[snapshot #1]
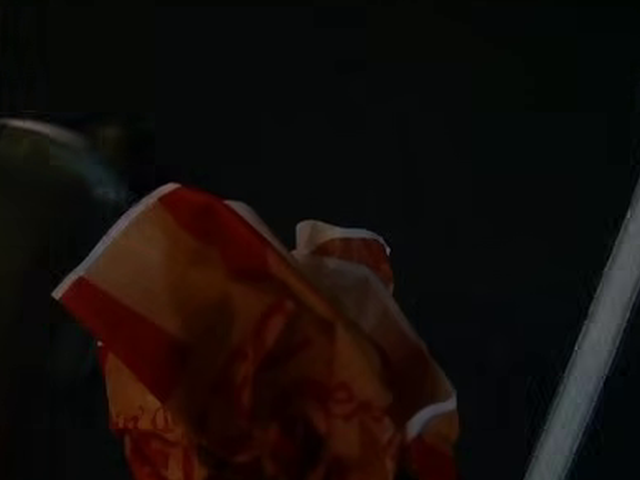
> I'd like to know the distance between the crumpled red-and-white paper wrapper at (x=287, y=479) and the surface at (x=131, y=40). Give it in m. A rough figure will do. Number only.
0.54
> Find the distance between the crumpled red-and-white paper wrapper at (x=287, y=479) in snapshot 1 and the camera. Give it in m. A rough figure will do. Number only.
0.07
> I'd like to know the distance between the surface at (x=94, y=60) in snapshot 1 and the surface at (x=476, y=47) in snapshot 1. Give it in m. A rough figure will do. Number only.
0.33
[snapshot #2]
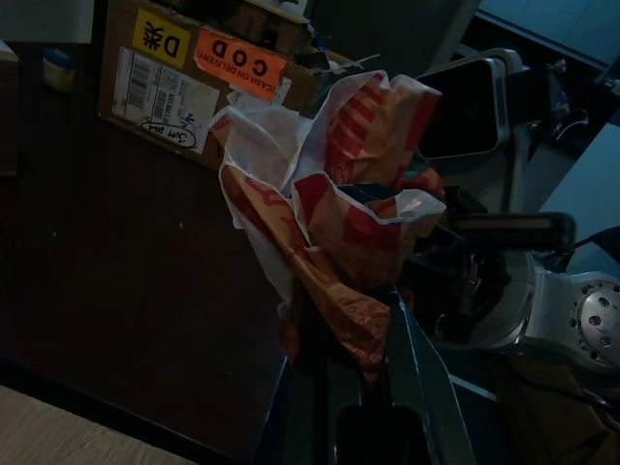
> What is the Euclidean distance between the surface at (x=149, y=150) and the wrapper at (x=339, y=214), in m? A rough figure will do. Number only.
0.57
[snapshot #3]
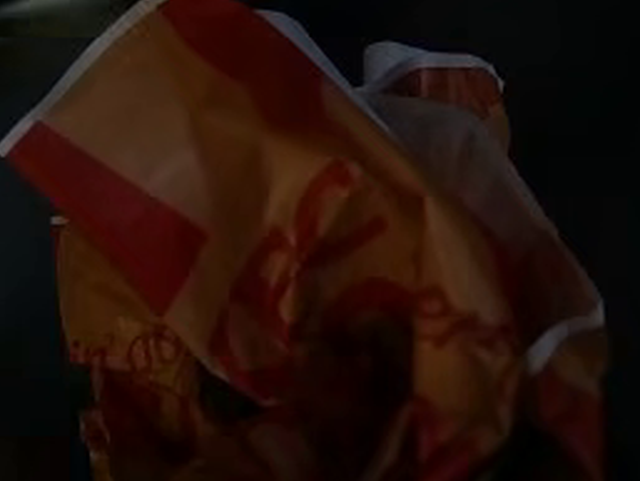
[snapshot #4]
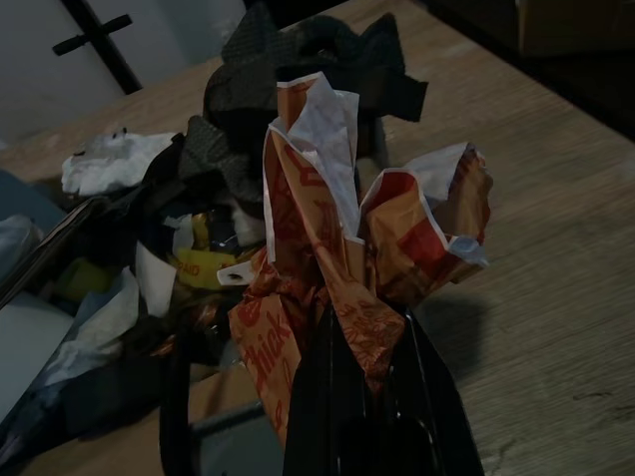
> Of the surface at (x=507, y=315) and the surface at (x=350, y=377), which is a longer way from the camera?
surface at (x=507, y=315)
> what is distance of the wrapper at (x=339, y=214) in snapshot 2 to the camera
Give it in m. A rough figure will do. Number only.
0.08
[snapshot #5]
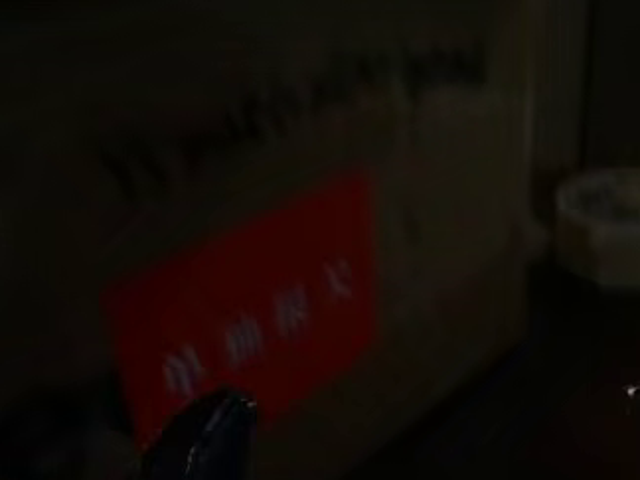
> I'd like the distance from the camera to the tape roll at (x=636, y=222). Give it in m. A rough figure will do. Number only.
0.43
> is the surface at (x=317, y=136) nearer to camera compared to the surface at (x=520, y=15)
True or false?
true
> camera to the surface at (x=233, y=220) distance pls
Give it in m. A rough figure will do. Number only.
0.23
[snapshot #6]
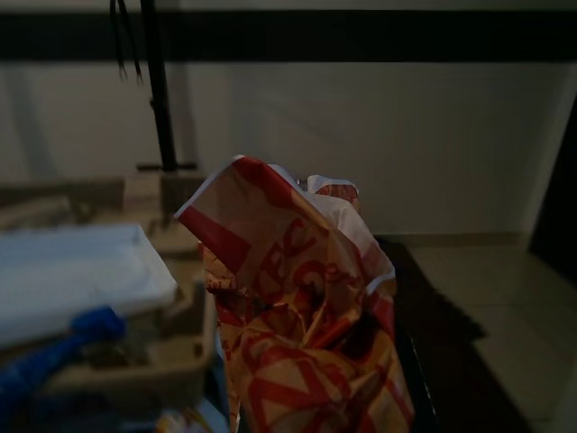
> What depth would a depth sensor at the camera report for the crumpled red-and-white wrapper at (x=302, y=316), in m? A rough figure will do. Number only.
0.08
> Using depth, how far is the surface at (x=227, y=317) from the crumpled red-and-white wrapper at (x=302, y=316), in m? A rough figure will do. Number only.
0.02
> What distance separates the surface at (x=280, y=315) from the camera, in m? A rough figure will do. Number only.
0.08
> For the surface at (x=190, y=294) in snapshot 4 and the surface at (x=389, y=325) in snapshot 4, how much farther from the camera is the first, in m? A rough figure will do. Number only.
0.15
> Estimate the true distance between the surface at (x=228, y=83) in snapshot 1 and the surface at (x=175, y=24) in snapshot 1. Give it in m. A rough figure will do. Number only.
0.06
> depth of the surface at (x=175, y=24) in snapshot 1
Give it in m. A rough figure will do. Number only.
0.56
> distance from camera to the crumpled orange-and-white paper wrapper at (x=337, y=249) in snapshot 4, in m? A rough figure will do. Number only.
0.09
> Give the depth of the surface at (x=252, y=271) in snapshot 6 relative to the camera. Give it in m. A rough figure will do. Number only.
0.08
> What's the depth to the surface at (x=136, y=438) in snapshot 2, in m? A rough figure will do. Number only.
0.24
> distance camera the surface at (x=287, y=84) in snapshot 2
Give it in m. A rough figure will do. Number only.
0.55
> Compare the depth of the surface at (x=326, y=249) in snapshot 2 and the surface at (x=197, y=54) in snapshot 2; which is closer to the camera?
surface at (x=326, y=249) in snapshot 2
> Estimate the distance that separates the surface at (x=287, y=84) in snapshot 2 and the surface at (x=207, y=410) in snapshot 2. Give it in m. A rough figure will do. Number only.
0.43
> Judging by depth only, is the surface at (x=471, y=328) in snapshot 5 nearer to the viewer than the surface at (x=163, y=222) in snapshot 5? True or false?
false
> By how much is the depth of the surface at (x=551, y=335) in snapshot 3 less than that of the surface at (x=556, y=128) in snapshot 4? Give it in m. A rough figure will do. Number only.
0.22
